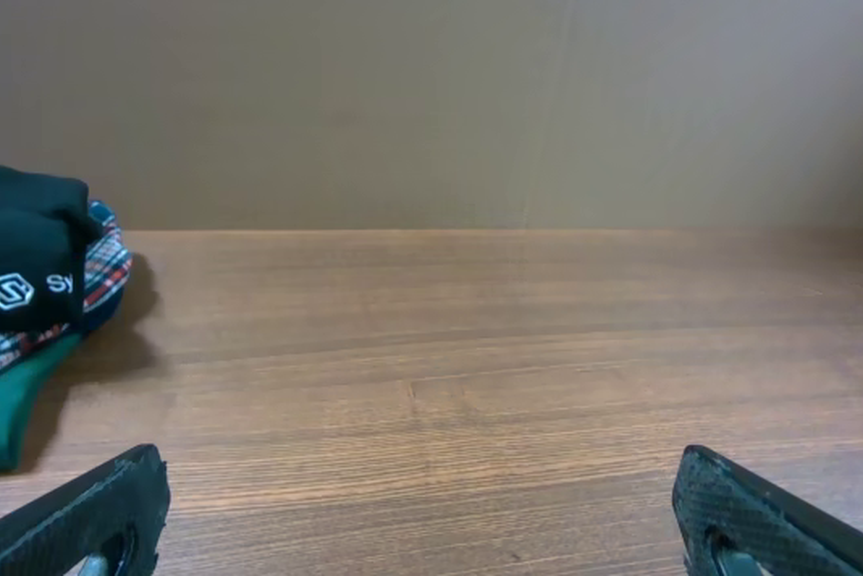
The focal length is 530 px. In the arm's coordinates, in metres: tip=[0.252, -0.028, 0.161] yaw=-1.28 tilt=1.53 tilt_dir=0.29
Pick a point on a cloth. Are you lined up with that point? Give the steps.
Cloth: at (2, 228)
Going straight down, the gripper lands: below the picture
Offset right in the picture ≈ -0.271 m
Offset up in the picture ≈ 0.246 m
Picture right, in the arm's axes = (cos(yaw), sin(yaw)) = (cos(-1.28), sin(-1.28)) = (0.287, -0.958)
Picture up, in the arm's axes = (-sin(yaw), cos(yaw)) = (0.958, 0.287)
Move = offset right × picture right + offset up × picture up = -0.271 × (0.287, -0.958) + 0.246 × (0.958, 0.287) = (0.158, 0.330) m
New position = tip + move = (0.252, -0.028) + (0.158, 0.330) = (0.410, 0.302) m
Length of the move = √(0.158² + 0.330²) = 0.366 m
Lined up (within 0.02 m)? 0.366 ≥ 0.02, so no
